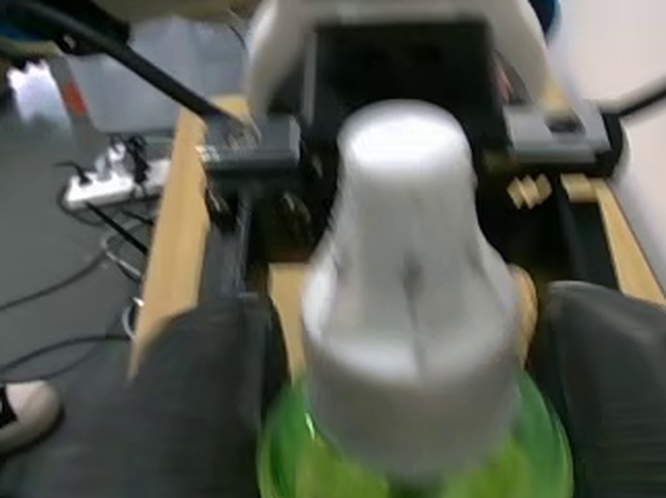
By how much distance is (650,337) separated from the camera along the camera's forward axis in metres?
0.08

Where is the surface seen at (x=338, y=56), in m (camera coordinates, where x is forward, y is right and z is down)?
(0.148, 0.001, -0.035)

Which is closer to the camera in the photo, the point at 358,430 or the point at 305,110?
the point at 358,430

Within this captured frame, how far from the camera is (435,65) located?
14.6cm

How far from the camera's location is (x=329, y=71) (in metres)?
0.15

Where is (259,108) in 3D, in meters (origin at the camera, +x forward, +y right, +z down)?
(0.169, -0.015, -0.029)

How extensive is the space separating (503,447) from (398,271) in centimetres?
2.8

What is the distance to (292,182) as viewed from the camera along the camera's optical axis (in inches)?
5.51

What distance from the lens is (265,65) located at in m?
0.16

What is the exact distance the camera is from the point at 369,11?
15.1 cm

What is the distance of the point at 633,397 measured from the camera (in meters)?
0.08

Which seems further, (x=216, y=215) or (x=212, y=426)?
(x=216, y=215)

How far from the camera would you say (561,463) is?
0.311ft

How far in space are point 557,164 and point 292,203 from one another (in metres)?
0.05

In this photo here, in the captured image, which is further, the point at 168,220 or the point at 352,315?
the point at 168,220

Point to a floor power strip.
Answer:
(114, 174)

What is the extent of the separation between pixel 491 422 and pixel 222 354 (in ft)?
0.10
